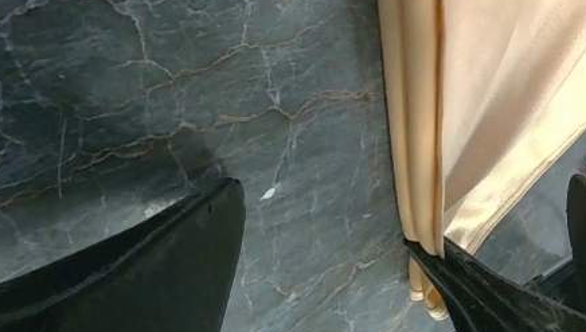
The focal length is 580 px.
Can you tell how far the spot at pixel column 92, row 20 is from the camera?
Estimated at 111 mm.
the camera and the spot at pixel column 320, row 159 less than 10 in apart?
yes
